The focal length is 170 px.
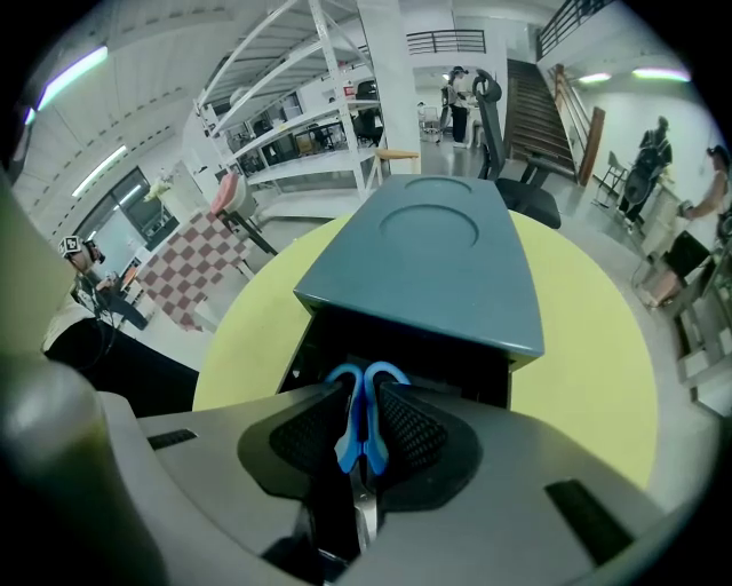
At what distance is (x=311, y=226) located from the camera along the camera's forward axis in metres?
1.761

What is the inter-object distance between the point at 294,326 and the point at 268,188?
3765 millimetres

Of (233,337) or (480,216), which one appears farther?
(233,337)

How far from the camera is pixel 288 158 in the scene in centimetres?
317.4

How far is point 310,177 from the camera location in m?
2.416

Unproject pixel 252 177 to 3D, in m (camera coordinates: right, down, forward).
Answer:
(-1.479, -1.562, 1.765)

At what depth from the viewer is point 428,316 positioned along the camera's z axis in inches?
3.29

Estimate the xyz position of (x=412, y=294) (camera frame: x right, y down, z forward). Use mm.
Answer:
(27, -1, 93)

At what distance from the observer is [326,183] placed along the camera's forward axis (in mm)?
2090

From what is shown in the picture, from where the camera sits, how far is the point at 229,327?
0.190 metres

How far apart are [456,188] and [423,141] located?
14.091 ft

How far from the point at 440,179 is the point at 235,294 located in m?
1.795

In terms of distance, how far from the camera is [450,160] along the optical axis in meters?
1.958

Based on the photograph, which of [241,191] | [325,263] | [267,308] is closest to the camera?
[325,263]

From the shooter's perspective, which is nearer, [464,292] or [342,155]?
[464,292]

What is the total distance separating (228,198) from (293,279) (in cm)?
217.5

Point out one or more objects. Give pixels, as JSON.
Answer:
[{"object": "blue-handled scissors", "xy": [360, 418]}]

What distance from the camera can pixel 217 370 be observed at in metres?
0.158
